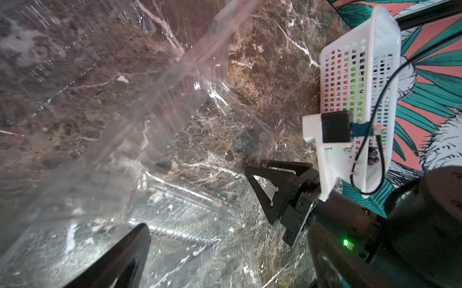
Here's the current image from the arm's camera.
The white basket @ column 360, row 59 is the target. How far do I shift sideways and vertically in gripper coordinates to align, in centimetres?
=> The gripper should go 24.6 centimetres right and 7.7 centimetres up.
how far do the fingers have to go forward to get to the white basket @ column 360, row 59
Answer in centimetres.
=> Estimated 26.5 centimetres.
